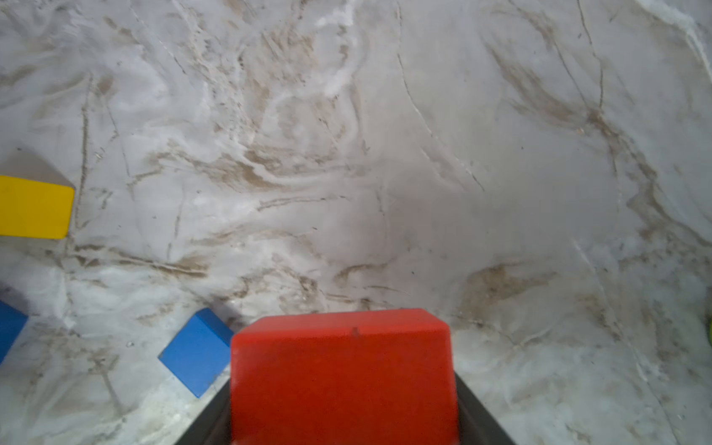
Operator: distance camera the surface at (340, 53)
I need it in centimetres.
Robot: ~18.6 cm
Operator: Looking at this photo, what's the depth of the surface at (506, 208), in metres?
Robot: ~0.183 m
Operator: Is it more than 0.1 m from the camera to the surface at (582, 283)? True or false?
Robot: true
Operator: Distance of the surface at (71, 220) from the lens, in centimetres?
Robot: ~16.1 cm
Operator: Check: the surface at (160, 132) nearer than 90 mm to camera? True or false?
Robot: false
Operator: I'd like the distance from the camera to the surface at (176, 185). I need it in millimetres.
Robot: ~168 mm
